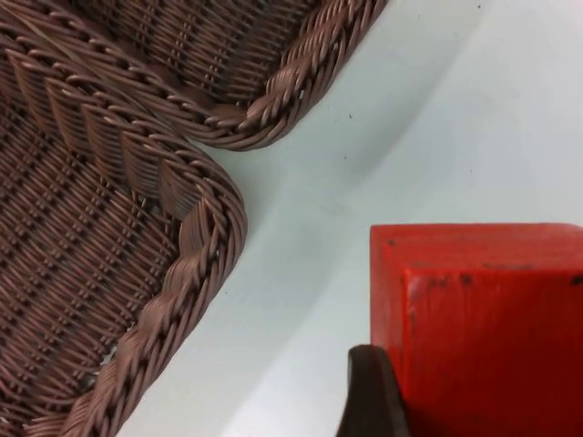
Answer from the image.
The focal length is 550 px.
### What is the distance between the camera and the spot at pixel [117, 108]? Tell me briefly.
0.259 metres.

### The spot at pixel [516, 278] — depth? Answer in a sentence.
That's 0.091 metres.

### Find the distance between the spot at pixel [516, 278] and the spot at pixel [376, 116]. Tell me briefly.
0.250 metres or so.

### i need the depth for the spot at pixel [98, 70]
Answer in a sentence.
I'd estimate 0.259 metres.

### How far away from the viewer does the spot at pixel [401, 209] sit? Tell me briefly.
Somewhere near 0.320 metres.

